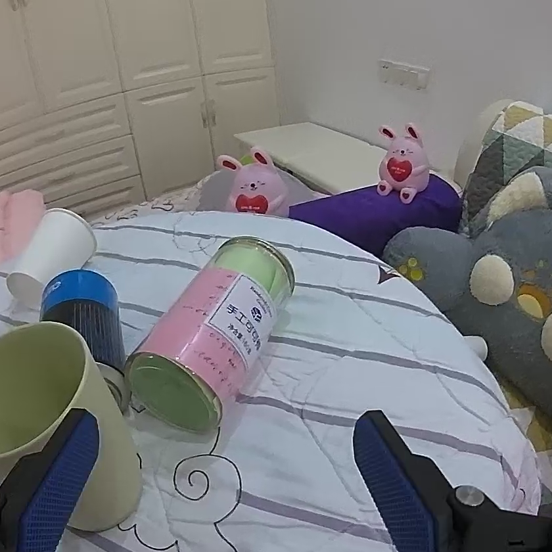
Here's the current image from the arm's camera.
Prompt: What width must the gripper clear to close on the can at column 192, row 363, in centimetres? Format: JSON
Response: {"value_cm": 6.1}

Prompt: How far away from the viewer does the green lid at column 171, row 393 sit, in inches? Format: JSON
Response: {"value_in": 9.0}

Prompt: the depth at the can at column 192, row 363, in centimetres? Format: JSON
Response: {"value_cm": 21.1}

